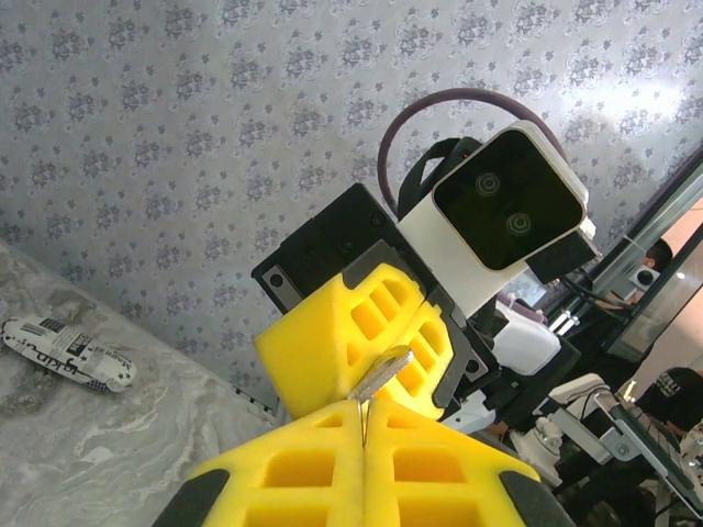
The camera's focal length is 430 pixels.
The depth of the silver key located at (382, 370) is 10.4 cm.
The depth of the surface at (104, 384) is 54.2 cm.
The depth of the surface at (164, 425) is 57.8 cm.
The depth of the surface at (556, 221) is 15.0 cm.
